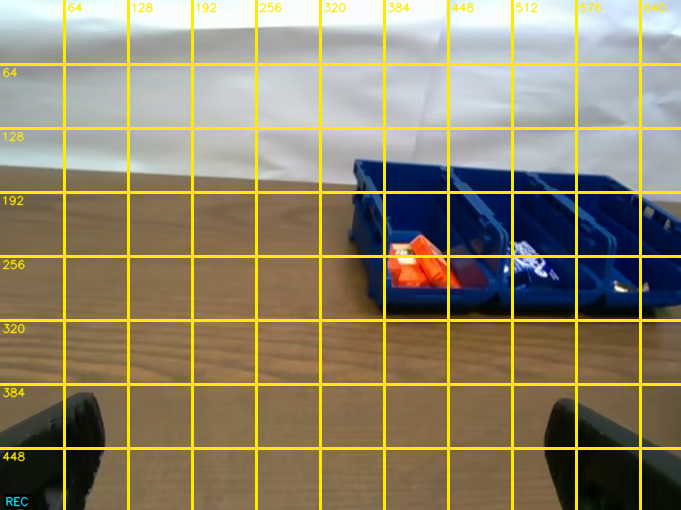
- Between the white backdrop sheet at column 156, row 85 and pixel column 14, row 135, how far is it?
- Taking depth into account, pixel column 14, row 135 and the white backdrop sheet at column 156, row 85 are 0.188 meters apart.
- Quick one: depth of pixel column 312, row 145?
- In camera coordinates, pixel column 312, row 145 has a depth of 0.585 meters.
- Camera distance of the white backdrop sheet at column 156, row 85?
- The camera sees the white backdrop sheet at column 156, row 85 at a depth of 0.527 meters.
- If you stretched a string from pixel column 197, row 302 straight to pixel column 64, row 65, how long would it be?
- Measured in 3D, the distance from pixel column 197, row 302 to pixel column 64, row 65 is 0.344 meters.
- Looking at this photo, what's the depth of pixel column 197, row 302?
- Measured from the camera, pixel column 197, row 302 is 0.381 meters away.
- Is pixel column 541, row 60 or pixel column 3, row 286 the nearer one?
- Between pixel column 541, row 60 and pixel column 3, row 286, the one that comes first in depth is pixel column 3, row 286.
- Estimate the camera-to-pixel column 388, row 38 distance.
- Looking through the camera, pixel column 388, row 38 is about 0.528 meters away.
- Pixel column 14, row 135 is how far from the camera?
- The range from the camera to pixel column 14, row 135 is 0.534 meters.
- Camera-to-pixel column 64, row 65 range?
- The z-distance from the camera to pixel column 64, row 65 is 0.504 meters.
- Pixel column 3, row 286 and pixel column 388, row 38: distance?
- The straight-line distance between pixel column 3, row 286 and pixel column 388, row 38 is 0.462 meters.
